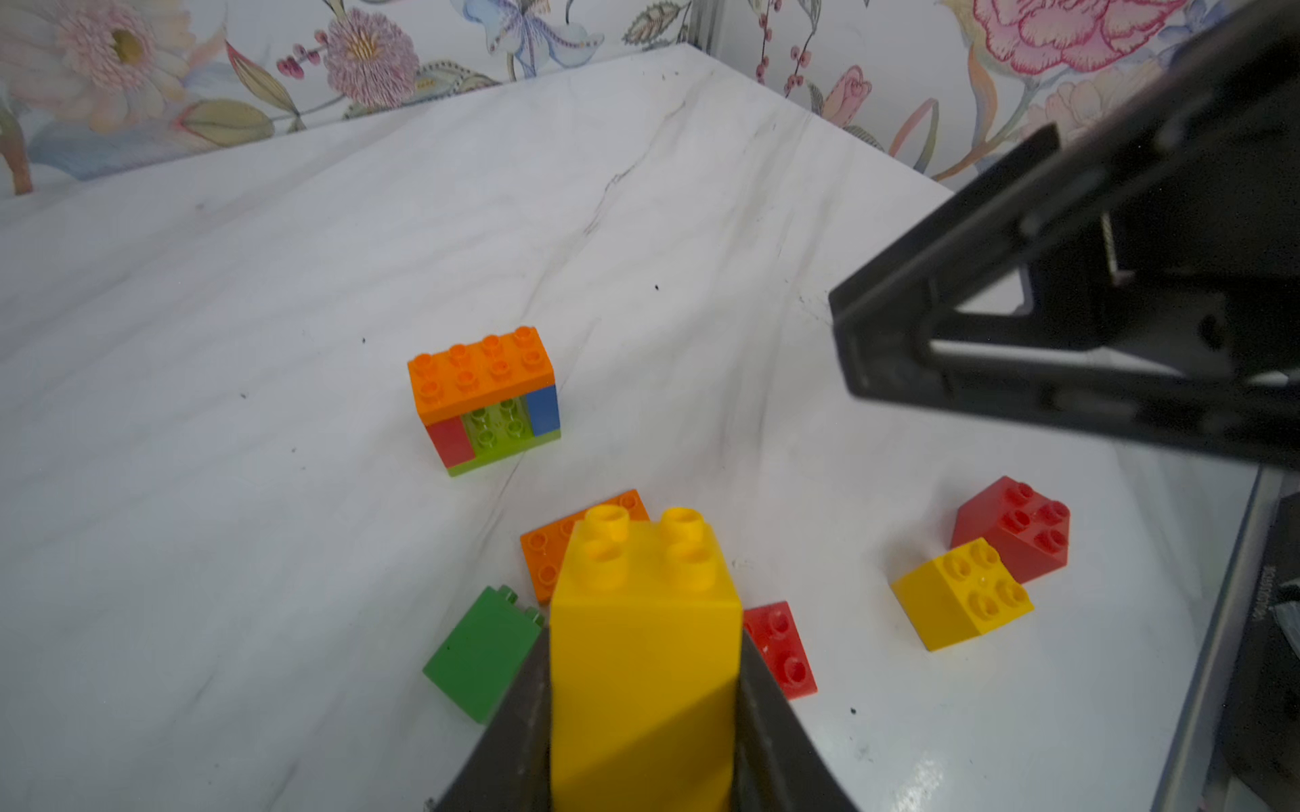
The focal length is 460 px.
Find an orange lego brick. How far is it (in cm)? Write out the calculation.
Position in the image: (462, 379)
Endpoints: (413, 393), (545, 351)
Apparent size = √((545 − 413)² + (393 − 351)²) = 139 px
True size ≈ 6.2 cm
Distance from the camera = focal length × true size / apparent size = 460 × 6.2 / 139 = 20.5 cm
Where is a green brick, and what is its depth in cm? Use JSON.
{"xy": [476, 661], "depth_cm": 18.7}
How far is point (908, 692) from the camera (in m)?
0.209
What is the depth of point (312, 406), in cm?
26.5
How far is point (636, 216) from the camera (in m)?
0.400
